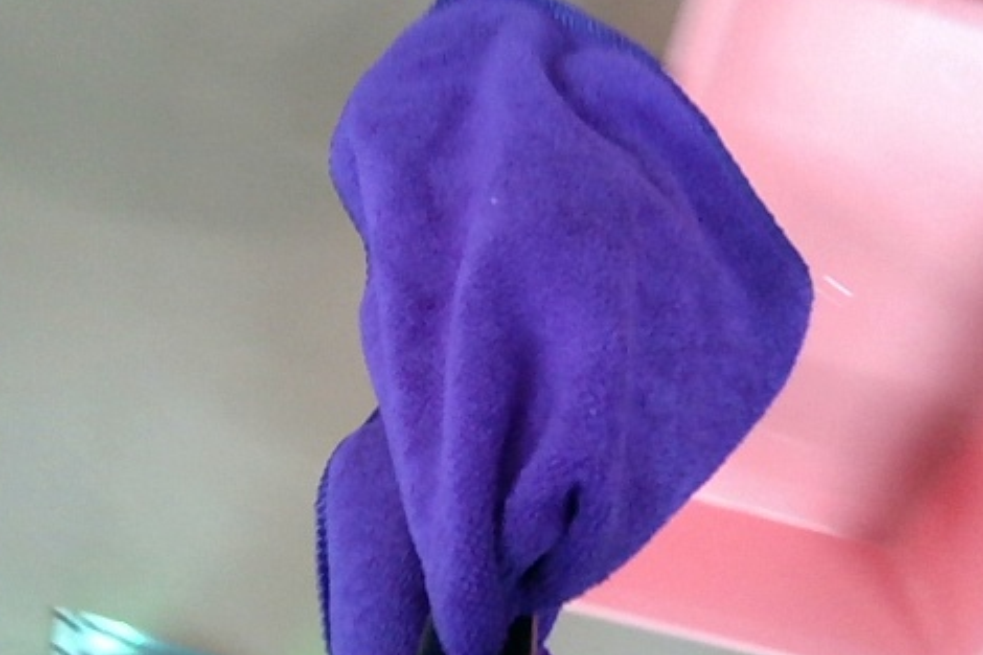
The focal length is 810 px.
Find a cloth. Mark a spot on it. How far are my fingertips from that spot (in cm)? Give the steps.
Where the fingertips would meet: pixel (489, 637), depth ≈ 16.4 cm
Cloth: pixel (586, 306), depth ≈ 14.1 cm
Ahead = object depth − fingertip depth = 14.1 − 16.4 = -2.3 cm
Right of the fingertips ≈ 1.8 cm
Down from the fingertips ≈ -6.6 cm
Straight-line distance = √(ahead² + right² + down²) = √((-2.3)² + 1.8² + (-6.6)²) = 7.2 cm
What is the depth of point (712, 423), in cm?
15.1
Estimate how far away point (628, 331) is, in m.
0.144
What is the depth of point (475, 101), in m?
0.163
